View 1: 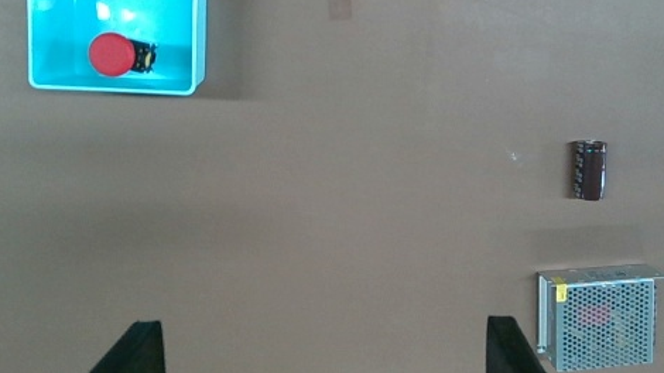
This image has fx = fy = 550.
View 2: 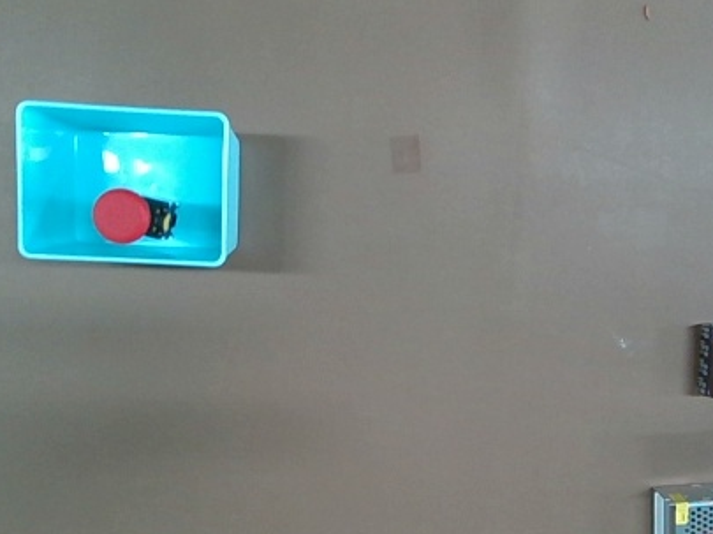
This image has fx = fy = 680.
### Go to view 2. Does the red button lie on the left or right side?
Left

